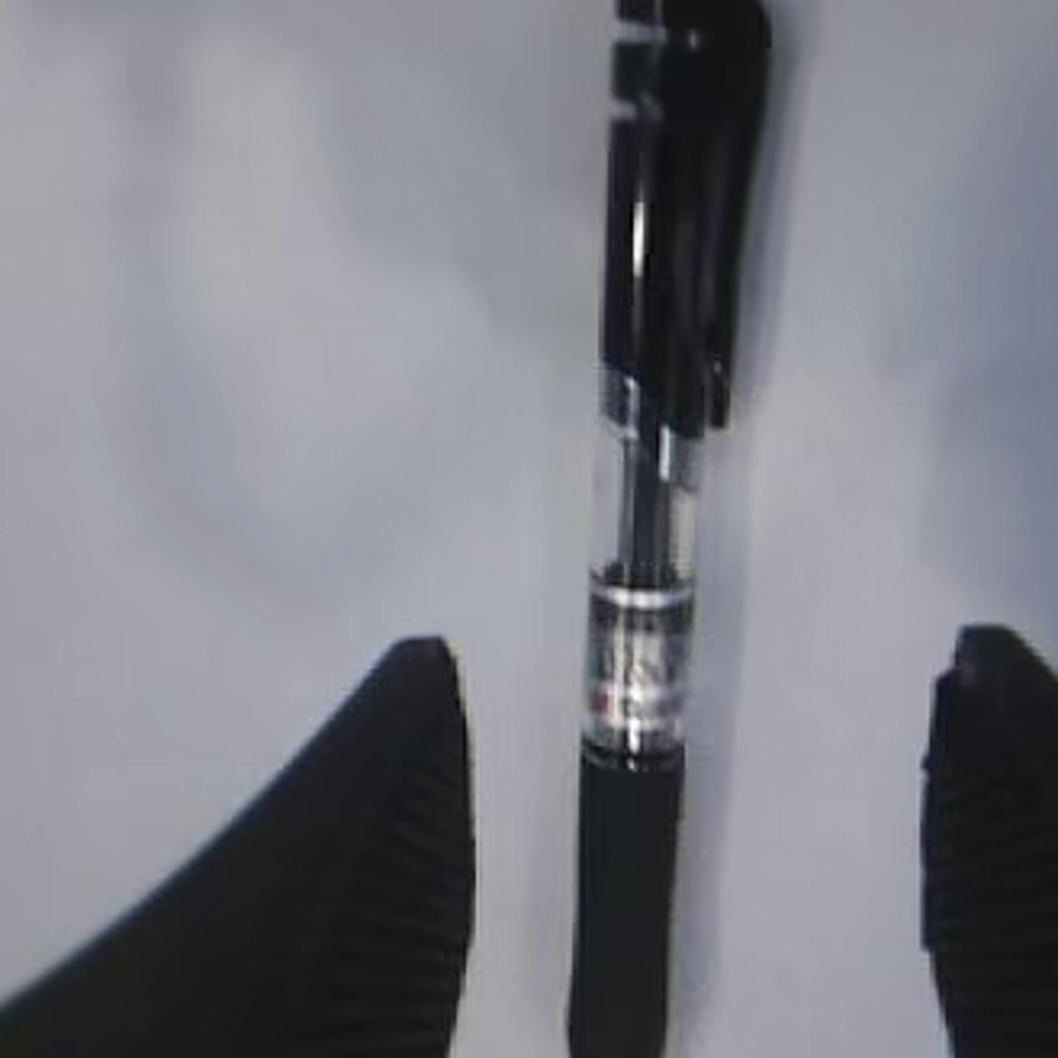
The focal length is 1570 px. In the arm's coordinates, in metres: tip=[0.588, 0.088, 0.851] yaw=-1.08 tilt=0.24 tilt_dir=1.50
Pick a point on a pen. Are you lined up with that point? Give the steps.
Pen: at (657, 606)
Spot straight below the gripper: (780, 427)
Gap right in the image ≈ -0.012 m
Gap up in the image ≈ -0.016 m
Image right, in the arm's axes = (cos(yaw), sin(yaw)) = (cos(-1.08), sin(-1.08)) = (0.471, -0.882)
Image up, in the arm's axes = (-sin(yaw), cos(yaw)) = (0.882, 0.471)
Move = gap right × image right + gap up × image up = -0.012 × (0.471, -0.882) + (-0.016) × (0.882, 0.471) = (-0.020, 0.003) m
New position = tip + move = (0.588, 0.088) + (-0.020, 0.003) = (0.568, 0.091) m
Length of the move = √((-0.020)² + 0.003²) = 0.02022 m
Lined up (within 0.02 m)? 0.02022 ≥ 0.02, so no
